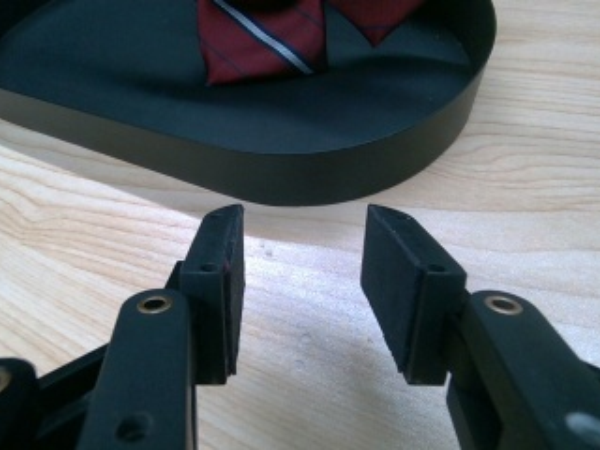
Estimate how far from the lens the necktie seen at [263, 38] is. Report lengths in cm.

Around 18.8 cm

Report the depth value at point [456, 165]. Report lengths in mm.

Around 164 mm

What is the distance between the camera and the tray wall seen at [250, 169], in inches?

Around 5.7 in

